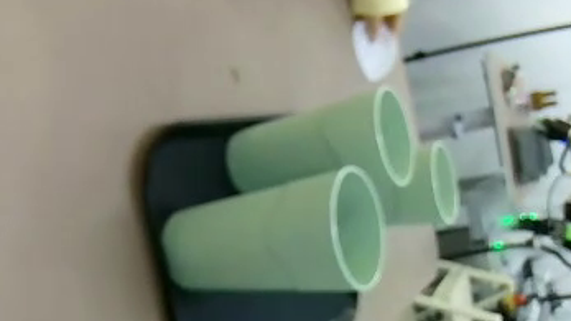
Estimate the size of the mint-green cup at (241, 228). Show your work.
Physical size ≈ 17.1 cm
Opposite edges: (163, 228), (382, 228)
Size in pixels = 382 - 163 = 219 px
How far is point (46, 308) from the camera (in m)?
0.38
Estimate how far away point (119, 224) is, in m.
0.44
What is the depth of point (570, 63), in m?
2.63
